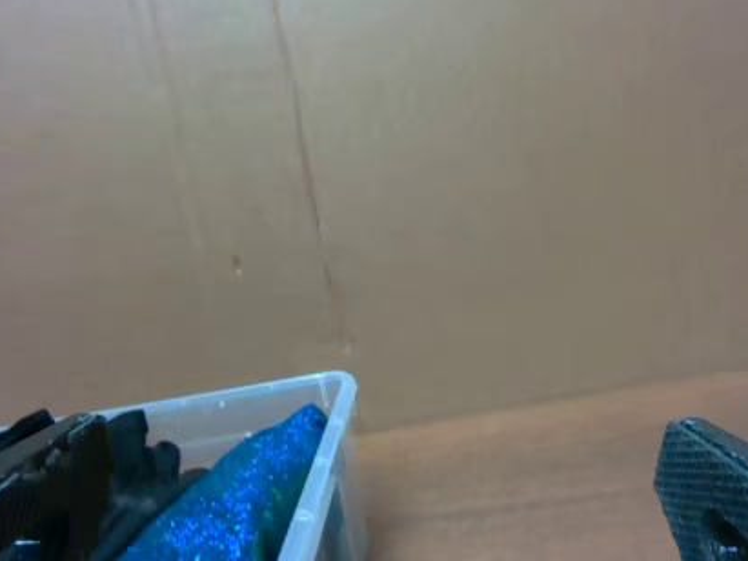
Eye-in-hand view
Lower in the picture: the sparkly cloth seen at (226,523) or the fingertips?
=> the sparkly cloth seen at (226,523)
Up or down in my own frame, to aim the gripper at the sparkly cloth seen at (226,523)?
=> down
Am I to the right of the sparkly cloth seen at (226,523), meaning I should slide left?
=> yes
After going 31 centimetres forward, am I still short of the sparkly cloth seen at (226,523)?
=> no
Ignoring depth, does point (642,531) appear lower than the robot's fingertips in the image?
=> yes
